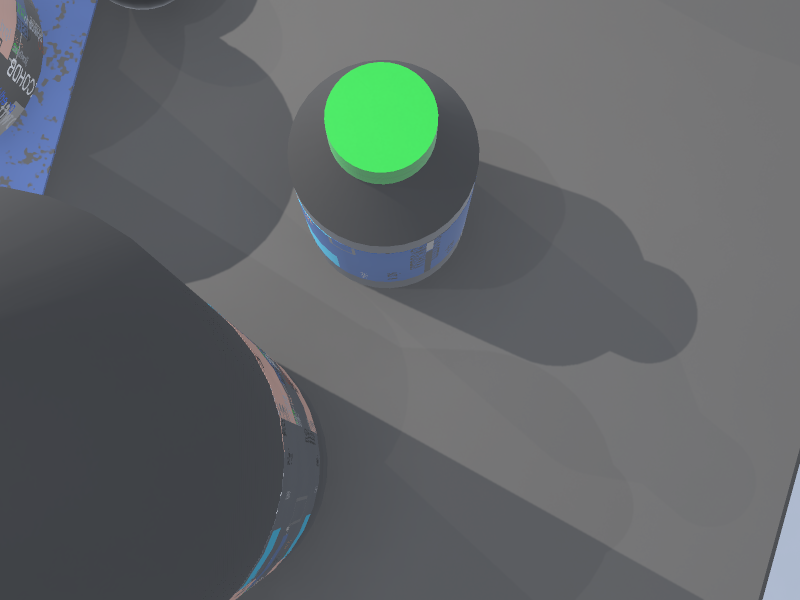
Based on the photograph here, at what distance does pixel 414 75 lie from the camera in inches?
12.56

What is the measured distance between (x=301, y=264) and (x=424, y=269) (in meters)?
0.049

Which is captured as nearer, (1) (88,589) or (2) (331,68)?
(1) (88,589)

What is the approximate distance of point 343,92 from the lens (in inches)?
12.53

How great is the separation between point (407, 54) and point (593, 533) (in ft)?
0.600

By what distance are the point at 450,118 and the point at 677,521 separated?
169 mm

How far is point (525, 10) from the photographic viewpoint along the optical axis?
1.451 feet

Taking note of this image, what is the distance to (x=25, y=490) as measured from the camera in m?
0.151

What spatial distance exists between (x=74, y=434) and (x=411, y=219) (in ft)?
0.635

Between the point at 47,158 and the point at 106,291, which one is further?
the point at 47,158

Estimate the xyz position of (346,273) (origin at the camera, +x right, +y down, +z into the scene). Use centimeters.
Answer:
(-1.9, -0.9, 41.9)

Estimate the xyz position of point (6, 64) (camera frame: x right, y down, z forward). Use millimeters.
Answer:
(-131, -78, 401)

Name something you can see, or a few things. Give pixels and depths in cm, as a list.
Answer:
- bottle (384, 170): 31.5 cm

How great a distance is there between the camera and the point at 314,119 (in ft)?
1.121

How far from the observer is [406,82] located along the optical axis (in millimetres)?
319

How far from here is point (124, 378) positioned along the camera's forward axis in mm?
170

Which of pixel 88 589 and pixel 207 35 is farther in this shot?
pixel 207 35

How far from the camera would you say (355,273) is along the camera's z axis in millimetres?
408
